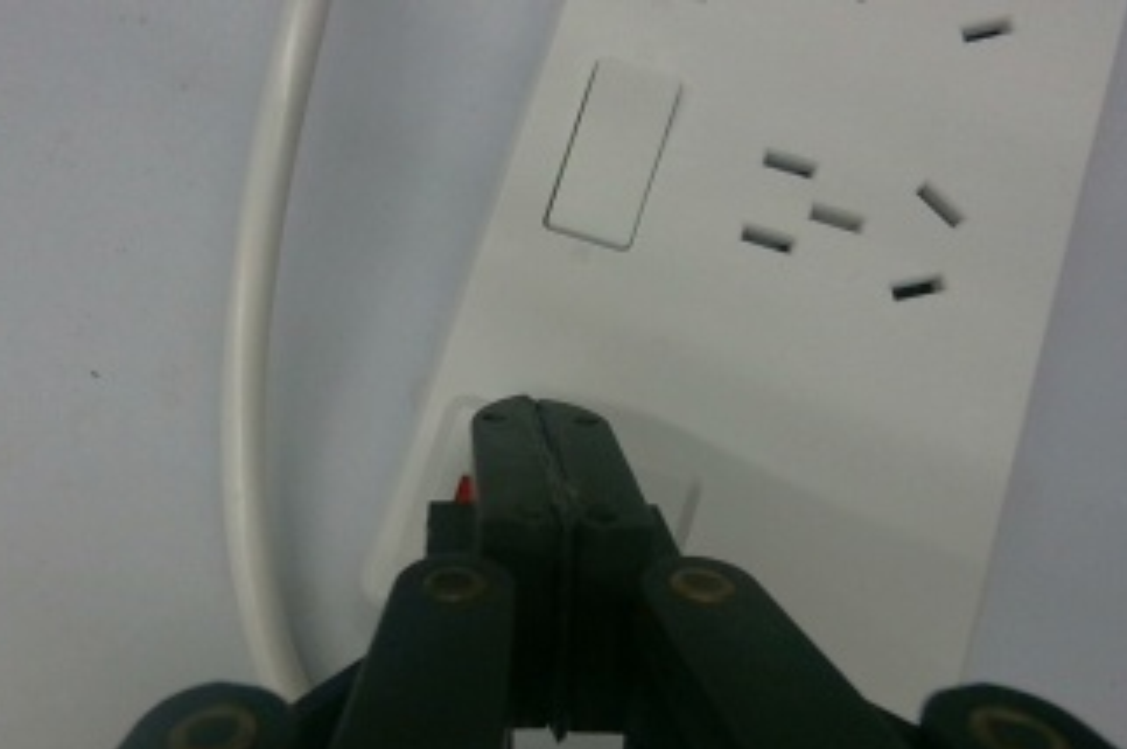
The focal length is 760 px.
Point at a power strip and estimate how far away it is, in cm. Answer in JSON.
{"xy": [771, 260], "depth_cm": 11.4}
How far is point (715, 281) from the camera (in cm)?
11.4
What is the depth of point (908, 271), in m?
0.113
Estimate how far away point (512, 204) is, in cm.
11.7
